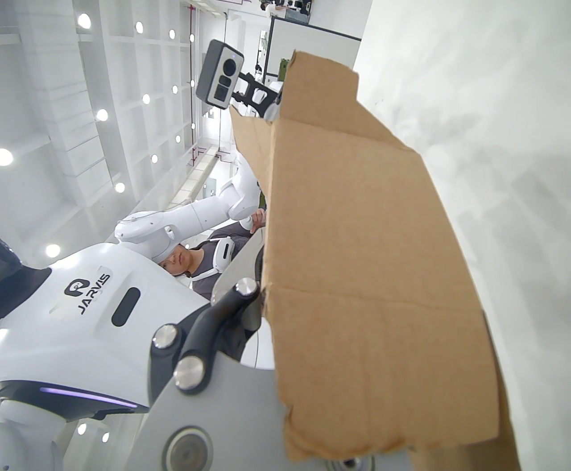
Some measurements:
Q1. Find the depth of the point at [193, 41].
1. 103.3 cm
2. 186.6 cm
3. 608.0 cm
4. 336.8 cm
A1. 3.

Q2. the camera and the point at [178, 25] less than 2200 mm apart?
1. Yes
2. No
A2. 2.

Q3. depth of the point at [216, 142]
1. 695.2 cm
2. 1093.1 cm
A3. 1.

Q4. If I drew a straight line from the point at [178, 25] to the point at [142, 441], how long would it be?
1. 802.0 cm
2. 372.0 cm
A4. 1.

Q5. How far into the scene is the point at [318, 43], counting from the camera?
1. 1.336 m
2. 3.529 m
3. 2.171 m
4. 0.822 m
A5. 1.

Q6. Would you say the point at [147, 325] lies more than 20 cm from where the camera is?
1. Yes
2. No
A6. 1.

